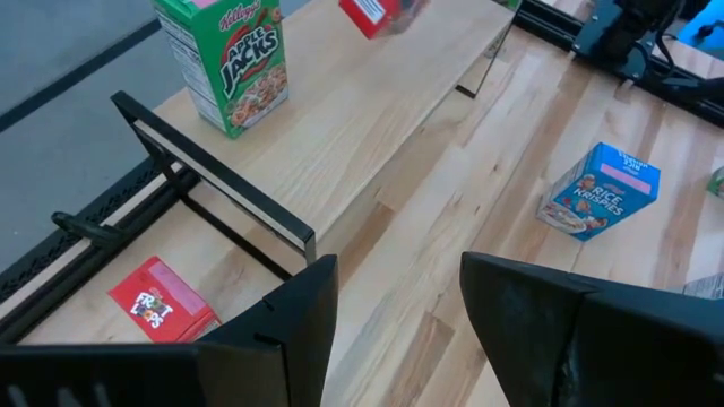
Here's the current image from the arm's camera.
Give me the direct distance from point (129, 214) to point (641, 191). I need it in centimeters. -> It's about 56.2cm.
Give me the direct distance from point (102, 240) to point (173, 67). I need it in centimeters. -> It's about 153.0cm.
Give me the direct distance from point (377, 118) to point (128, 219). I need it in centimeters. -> It's about 30.1cm.
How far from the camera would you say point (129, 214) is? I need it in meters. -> Looks like 0.413m.
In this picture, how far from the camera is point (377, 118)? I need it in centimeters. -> I'd say 35.1cm.
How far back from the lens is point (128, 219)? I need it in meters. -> I'd say 0.408m.
